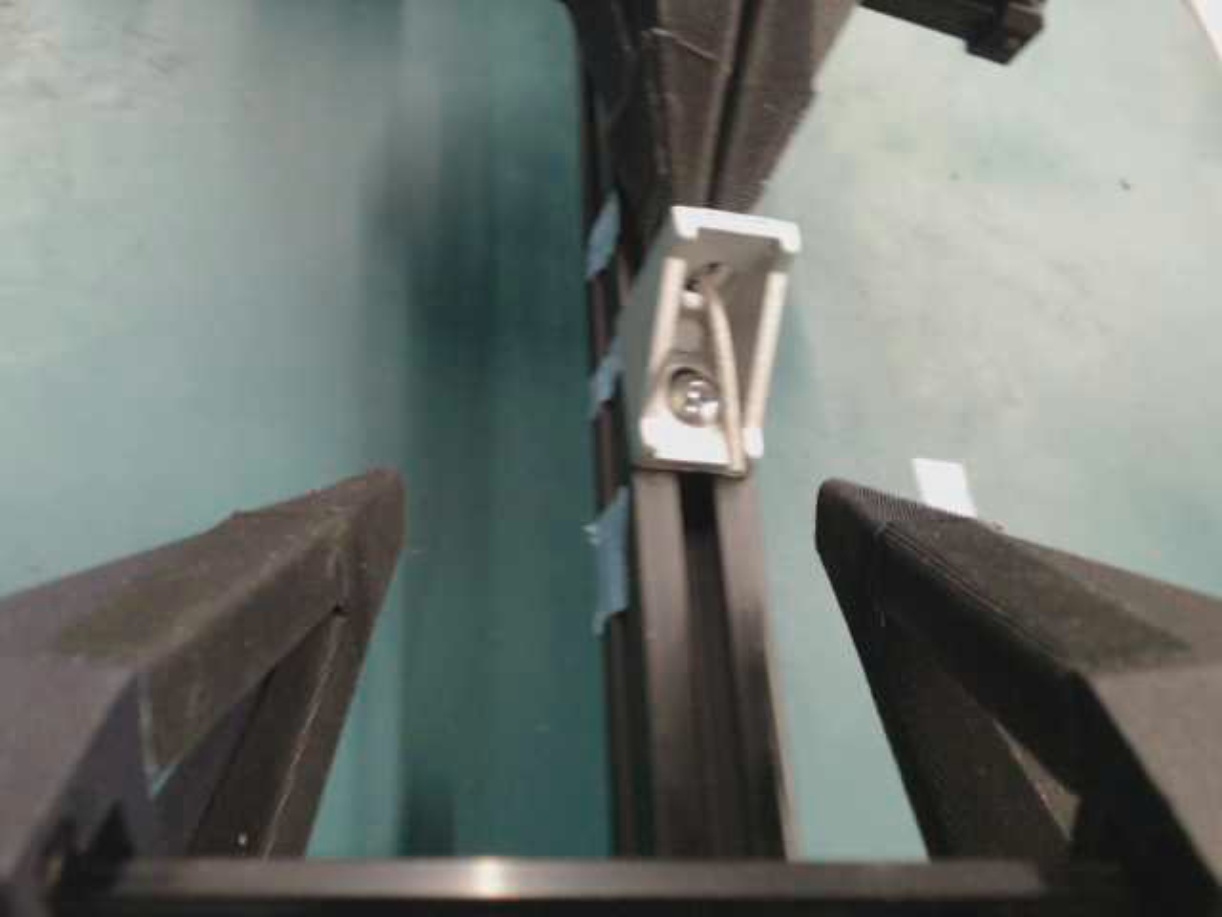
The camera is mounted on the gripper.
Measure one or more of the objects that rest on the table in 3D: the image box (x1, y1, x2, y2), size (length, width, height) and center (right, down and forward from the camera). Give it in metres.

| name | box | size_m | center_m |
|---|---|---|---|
| white paper piece | [584, 487, 630, 636] | [0.017, 0.002, 0.031] | [-0.003, 0.020, 0.190] |

